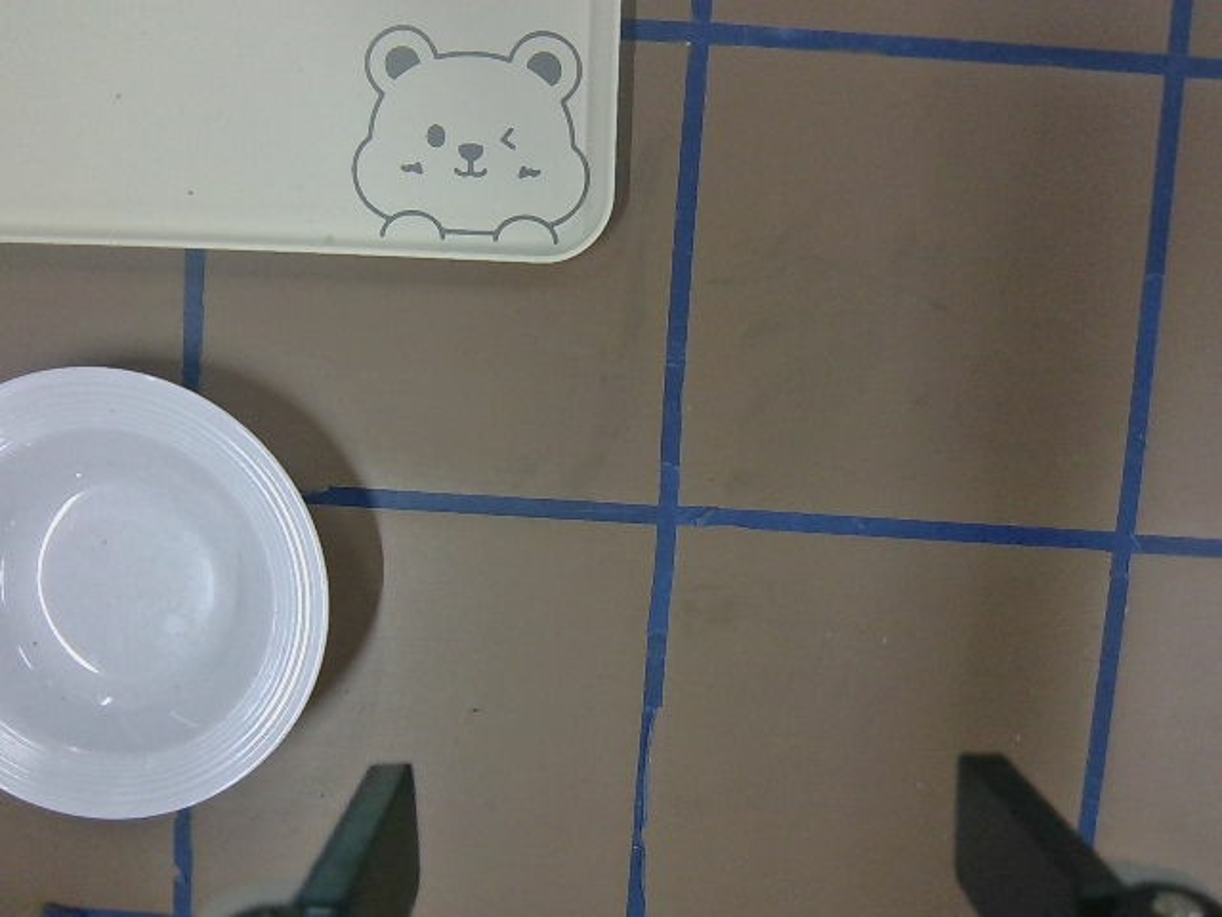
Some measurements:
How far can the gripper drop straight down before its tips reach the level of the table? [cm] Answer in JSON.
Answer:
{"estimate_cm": 29.5}
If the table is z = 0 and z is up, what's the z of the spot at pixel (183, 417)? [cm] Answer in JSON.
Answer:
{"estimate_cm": 2.9}
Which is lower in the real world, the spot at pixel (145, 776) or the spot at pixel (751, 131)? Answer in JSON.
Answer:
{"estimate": "spot at pixel (751, 131)"}
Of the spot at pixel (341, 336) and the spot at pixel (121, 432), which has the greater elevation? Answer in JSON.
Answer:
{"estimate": "spot at pixel (121, 432)"}
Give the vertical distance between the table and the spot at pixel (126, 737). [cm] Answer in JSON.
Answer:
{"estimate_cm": 1.7}
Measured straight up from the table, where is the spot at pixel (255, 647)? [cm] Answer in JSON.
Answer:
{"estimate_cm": 1.8}
